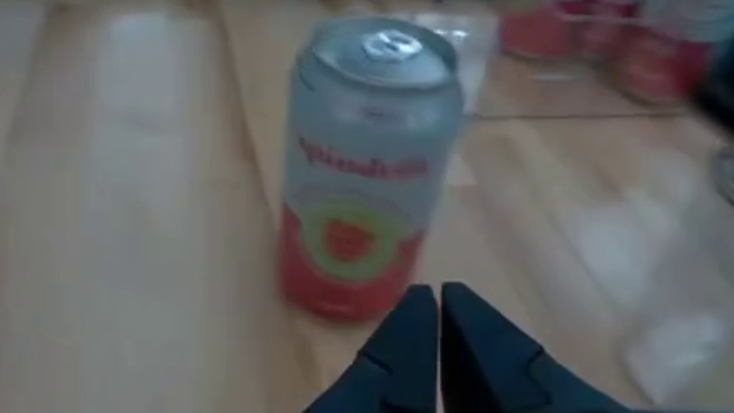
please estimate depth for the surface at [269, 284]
264 millimeters

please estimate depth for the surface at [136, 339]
231 millimeters

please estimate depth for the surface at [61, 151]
315 millimeters

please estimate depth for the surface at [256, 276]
266 millimeters

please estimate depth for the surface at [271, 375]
228 millimeters

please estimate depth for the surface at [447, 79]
195 millimeters

